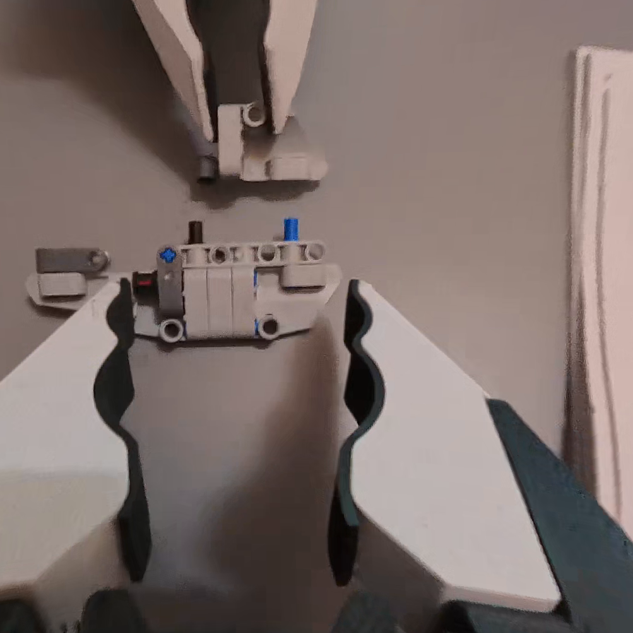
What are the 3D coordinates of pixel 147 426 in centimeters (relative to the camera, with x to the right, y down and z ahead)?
(-5.7, 3.7, 15.9)

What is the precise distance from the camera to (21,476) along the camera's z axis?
0.225 feet

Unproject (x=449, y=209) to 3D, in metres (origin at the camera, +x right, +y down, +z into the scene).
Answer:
(0.045, -0.038, 0.194)

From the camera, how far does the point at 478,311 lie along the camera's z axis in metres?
0.183

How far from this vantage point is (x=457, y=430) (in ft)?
0.288

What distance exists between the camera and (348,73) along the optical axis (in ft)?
0.685

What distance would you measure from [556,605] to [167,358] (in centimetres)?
13.1

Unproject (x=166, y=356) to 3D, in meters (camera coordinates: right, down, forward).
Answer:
(-0.052, 0.014, 0.167)

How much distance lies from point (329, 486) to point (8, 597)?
114 mm

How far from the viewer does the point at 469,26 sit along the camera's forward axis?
0.220 meters

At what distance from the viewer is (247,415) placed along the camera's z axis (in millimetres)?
164

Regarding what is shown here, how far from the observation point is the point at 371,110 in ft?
0.671

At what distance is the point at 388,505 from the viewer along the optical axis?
0.240ft

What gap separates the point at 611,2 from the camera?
23.0 centimetres
